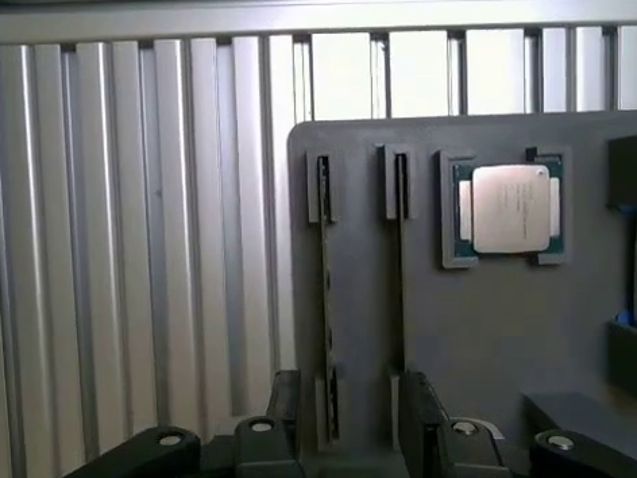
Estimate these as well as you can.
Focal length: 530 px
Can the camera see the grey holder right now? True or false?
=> True.
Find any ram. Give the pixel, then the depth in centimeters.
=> (325, 309), 26.7 centimeters
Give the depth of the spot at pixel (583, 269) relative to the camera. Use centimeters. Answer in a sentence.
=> The depth at the spot at pixel (583, 269) is 27.3 centimeters.
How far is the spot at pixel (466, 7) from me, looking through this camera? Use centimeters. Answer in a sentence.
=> Seen from the camera, the spot at pixel (466, 7) lies at a depth of 27.2 centimeters.
